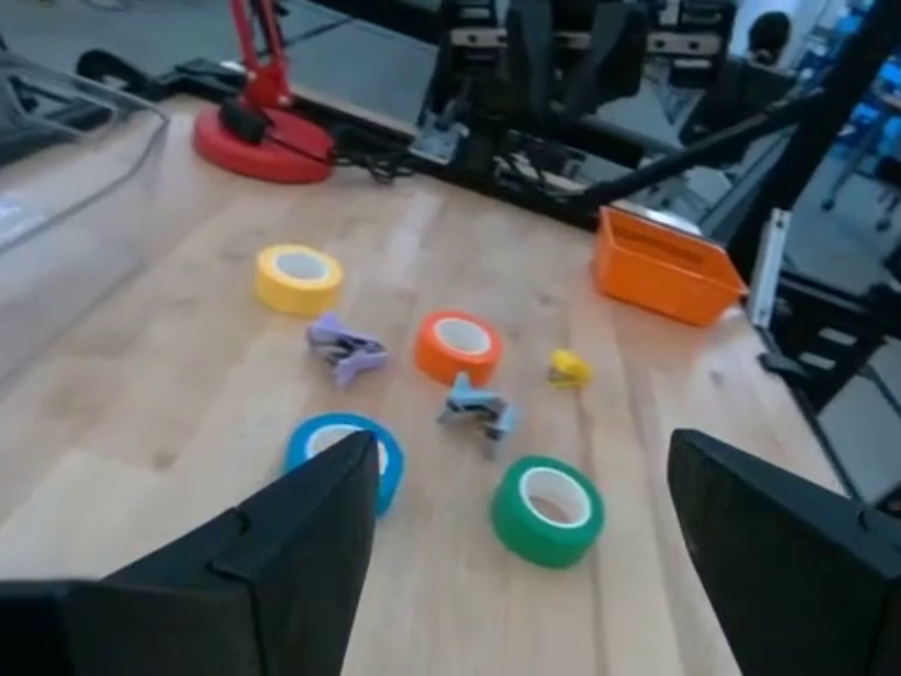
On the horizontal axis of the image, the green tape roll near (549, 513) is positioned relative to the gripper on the right.
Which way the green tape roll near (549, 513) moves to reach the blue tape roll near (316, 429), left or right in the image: left.
